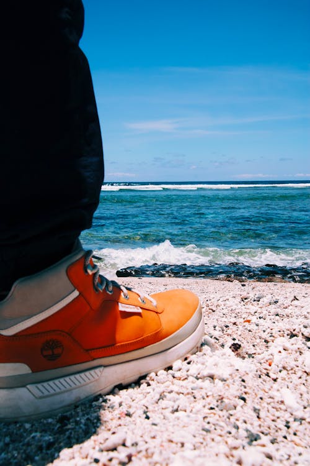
Prompt: depth of the shoelace
[1] 0.962 m
[2] 0.434 m
[3] 0.646 m
Response: [3]

